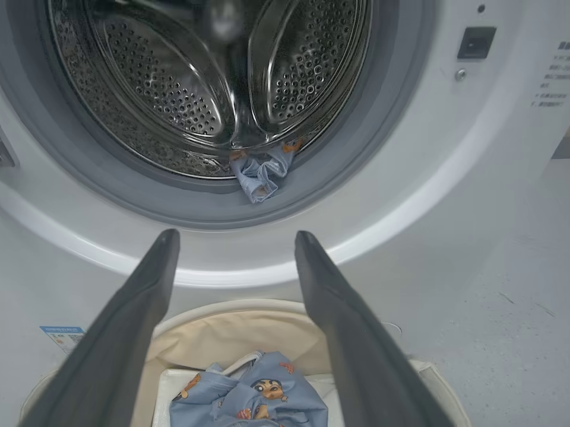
(1) I'd like the distance from the camera to the matt grey seal at (135, 192). Answer in metres. A rough figure will do. Reply in plain English.
Solution: Along the camera's viewing axis, the matt grey seal at (135, 192) is 0.29 meters out.
(2) I'd like the distance from the camera to the point at (329, 304). Answer in metres. A rough figure will do. Reply in plain English.
Solution: Along the camera's viewing axis, the point at (329, 304) is 0.08 meters out.
(3) I'd like the distance from the camera to the shiny perforated metal drum at (153, 77). Answer in metres. A rough figure will do. Reply in plain English.
Solution: Along the camera's viewing axis, the shiny perforated metal drum at (153, 77) is 0.52 meters out.
(4) I'd like the distance from the camera to the point at (26, 228). Answer in metres. A rough figure will do. Reply in plain English.
Solution: Along the camera's viewing axis, the point at (26, 228) is 0.27 meters out.
(5) I'd like the distance from the camera to the point at (255, 55). Answer in metres. A rough figure will do. Reply in plain English.
Solution: Along the camera's viewing axis, the point at (255, 55) is 0.51 meters out.
(6) I'd like the distance from the camera to the point at (243, 195). Answer in metres. A rough figure will do. Reply in plain English.
Solution: Along the camera's viewing axis, the point at (243, 195) is 0.32 meters out.
